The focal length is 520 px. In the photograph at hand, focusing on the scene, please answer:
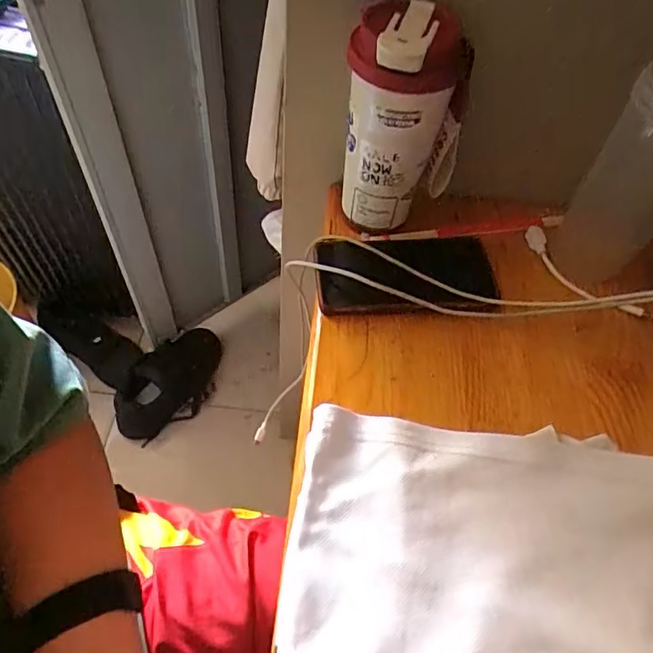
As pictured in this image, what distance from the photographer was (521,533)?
1.157 feet

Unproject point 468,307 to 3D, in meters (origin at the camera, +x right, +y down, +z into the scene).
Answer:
(0.126, -0.017, 0.463)

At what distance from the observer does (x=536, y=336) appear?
45.4 centimetres

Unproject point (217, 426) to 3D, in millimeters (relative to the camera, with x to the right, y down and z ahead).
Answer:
(-257, 235, 1228)

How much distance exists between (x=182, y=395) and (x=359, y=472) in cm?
92.4

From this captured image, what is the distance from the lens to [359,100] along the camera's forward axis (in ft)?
1.350

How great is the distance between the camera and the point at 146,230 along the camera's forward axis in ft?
3.186

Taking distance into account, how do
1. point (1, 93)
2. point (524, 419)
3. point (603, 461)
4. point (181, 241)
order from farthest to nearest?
point (181, 241)
point (1, 93)
point (524, 419)
point (603, 461)

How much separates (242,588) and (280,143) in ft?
1.580

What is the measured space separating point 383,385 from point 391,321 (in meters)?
0.062

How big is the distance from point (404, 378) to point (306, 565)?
166mm

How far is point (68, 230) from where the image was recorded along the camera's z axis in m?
0.971

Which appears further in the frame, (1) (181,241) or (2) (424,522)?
(1) (181,241)

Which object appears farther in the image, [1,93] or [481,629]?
[1,93]

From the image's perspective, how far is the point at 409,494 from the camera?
1.181 feet

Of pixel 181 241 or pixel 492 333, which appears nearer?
pixel 492 333

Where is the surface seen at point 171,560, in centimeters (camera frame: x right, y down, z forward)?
(-14.6, 22.1, 49.1)

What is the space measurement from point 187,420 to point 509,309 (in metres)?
0.929

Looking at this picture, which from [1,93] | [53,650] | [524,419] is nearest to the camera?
[53,650]

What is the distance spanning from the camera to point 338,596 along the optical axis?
32.2cm

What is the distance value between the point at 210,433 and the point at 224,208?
51.6cm

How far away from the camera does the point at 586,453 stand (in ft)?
1.276

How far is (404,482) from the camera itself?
36.5 cm
